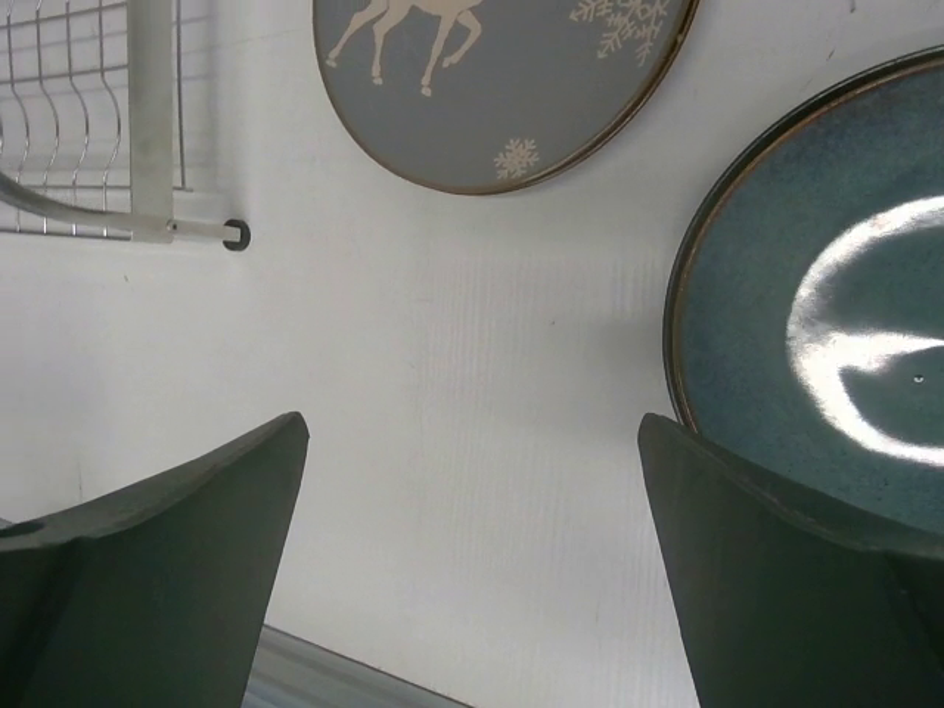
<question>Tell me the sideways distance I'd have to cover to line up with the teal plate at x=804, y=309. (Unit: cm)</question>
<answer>15.0 centimeters to the right.</answer>
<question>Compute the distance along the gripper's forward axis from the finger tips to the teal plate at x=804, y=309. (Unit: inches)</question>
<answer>4.0 inches.</answer>
